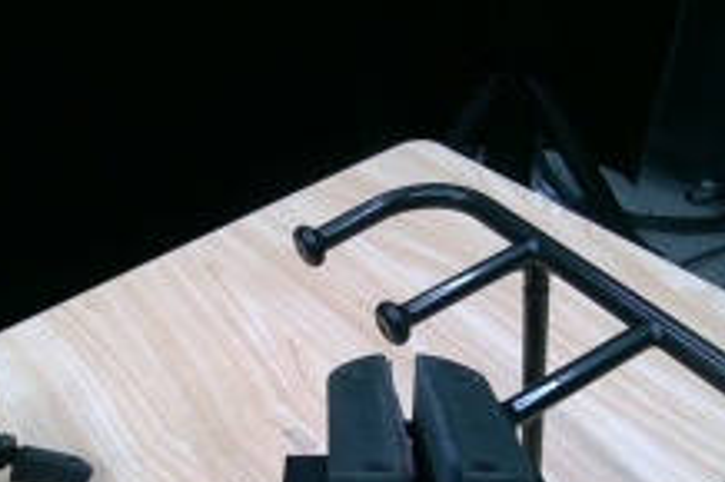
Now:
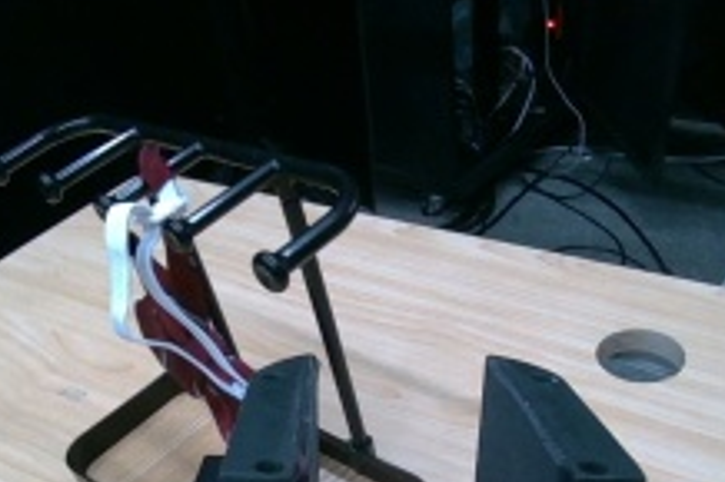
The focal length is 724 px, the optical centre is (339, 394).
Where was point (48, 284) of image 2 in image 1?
[291, 267]
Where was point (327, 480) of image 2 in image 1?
out of view
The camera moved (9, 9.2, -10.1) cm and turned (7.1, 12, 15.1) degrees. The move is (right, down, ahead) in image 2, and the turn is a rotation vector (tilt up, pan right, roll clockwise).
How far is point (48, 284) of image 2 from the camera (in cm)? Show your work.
Match in image 1: (291, 267)
Lens distortion: small
Without the rotation = (291, 267) rotated by (-7.1, -12, -15.1) degrees = (116, 392)
Disparity in y = 392 - 284 = 108 px
Pixels from centre = 392 - 394 = -2 px
Depth = (focal length * move down - pixels from centre * move ahead) / disparity = (724 * 9.2 - (-2) * (-10.1)) / 108 = (6660.8 - 20.2) / 108 = 6640.6 / 108 = 61.5 cm
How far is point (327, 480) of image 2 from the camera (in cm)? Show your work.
Match in image 1: out of view, so can't triangulate
Depth ~ 38.3 cm
